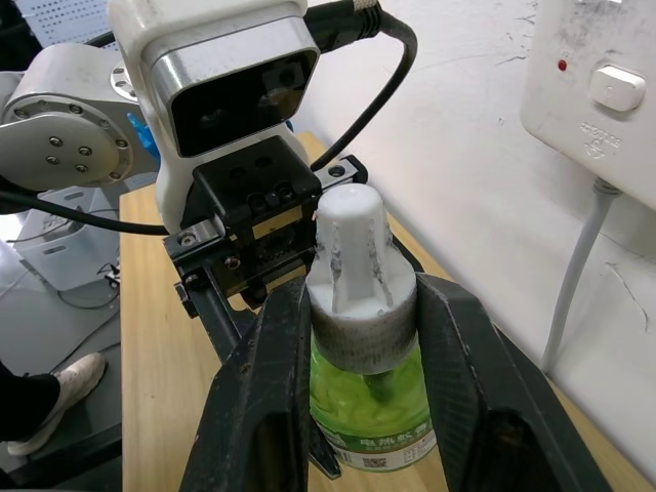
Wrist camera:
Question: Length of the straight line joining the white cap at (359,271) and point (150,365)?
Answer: 29.4cm.

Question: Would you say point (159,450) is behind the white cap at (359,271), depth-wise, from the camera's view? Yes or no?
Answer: Yes.

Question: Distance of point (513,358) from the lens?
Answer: 6.6cm.

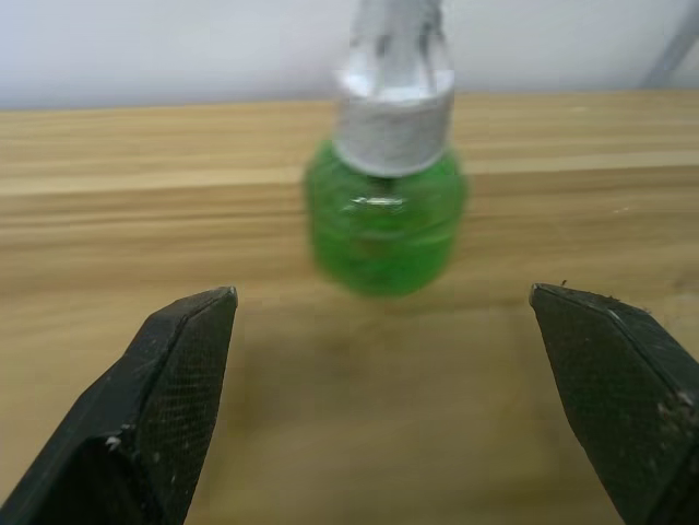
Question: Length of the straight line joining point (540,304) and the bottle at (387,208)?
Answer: 4.1cm.

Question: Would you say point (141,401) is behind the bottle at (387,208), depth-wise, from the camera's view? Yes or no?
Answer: No.

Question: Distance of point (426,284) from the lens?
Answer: 11.9cm.

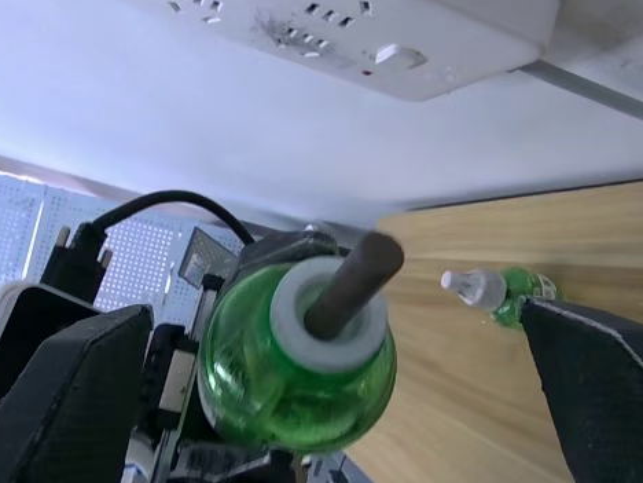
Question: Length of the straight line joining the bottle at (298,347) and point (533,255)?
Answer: 36.2cm.

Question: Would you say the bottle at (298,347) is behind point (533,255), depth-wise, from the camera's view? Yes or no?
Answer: No.

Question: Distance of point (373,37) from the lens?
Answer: 19.7cm.

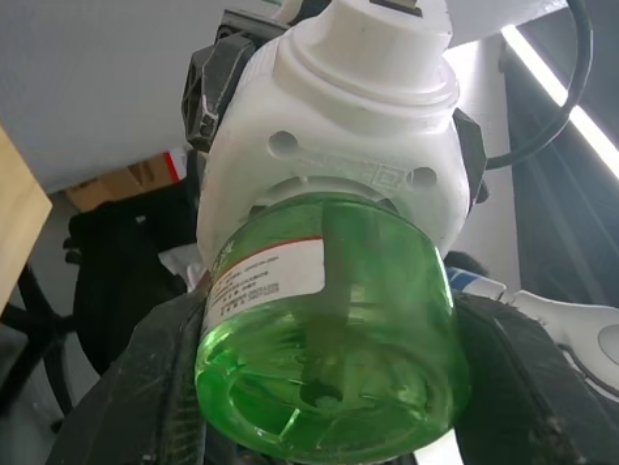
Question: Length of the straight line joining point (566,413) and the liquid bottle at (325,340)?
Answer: 3.1cm.

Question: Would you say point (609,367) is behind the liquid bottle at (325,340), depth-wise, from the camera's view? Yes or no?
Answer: Yes.

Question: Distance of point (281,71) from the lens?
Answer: 9.4cm.

